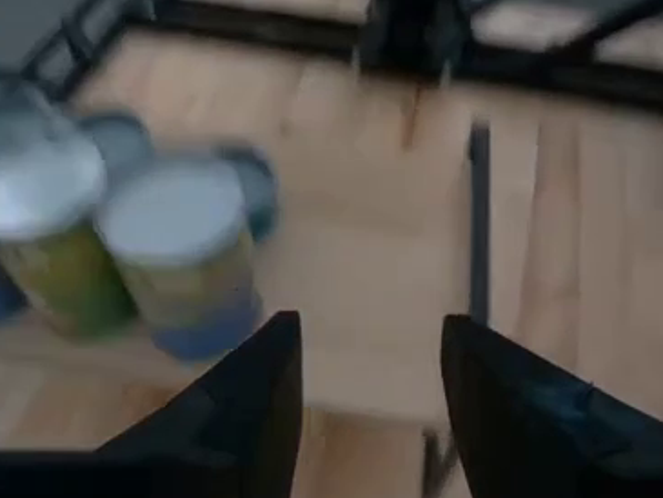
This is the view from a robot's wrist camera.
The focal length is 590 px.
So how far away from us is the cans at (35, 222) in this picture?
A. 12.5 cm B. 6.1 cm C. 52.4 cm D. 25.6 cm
D
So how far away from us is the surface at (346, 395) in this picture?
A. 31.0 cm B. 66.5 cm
A
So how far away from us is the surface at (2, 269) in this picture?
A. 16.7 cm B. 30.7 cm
B
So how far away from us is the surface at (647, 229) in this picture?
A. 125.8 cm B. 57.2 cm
B
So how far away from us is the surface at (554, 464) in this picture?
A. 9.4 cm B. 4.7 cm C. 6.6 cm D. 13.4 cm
C
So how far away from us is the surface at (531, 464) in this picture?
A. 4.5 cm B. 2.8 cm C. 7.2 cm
C
